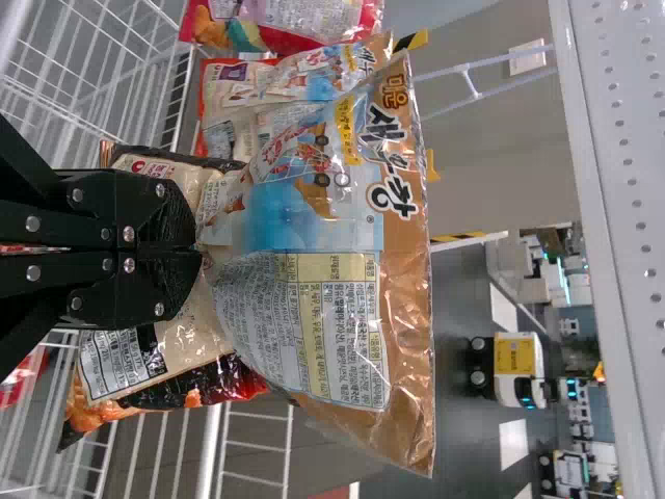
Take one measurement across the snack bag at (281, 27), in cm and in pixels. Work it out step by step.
True size ≈ 21.8 cm
Opposite edges: (181, 27), (379, 27)
Apparent size = 379 - 181 = 198 px
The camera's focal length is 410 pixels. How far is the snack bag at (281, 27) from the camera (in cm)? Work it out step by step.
Depth = focal length * true size / apparent size = 410 * 21.8 / 198 = 45.1 cm
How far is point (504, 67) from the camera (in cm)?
150.5
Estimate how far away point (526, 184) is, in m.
1.63
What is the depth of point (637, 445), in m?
0.23
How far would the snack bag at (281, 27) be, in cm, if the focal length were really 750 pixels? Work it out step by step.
Depth = focal length * true size / apparent size = 750 * 21.8 / 198 = 82.6 cm
